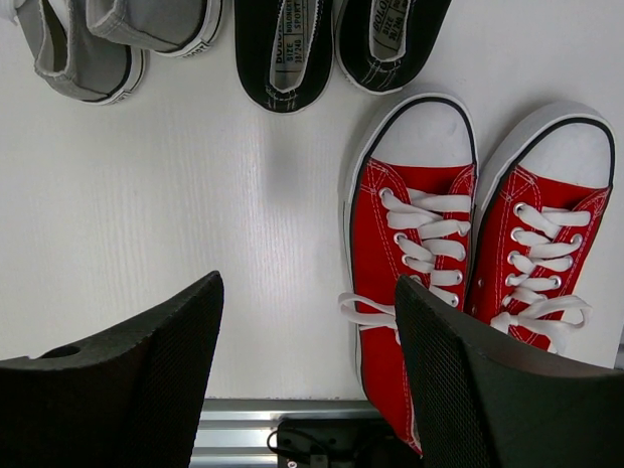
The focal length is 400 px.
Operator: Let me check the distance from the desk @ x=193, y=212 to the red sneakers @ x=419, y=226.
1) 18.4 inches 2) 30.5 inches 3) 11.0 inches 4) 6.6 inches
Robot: 4) 6.6 inches
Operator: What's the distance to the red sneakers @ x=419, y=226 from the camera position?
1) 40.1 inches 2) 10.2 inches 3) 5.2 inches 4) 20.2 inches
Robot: 2) 10.2 inches
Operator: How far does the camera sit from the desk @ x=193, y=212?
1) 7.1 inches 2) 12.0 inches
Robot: 2) 12.0 inches
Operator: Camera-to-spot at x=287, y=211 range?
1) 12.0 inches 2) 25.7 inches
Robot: 1) 12.0 inches
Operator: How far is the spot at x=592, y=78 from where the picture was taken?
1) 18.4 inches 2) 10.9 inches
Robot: 2) 10.9 inches
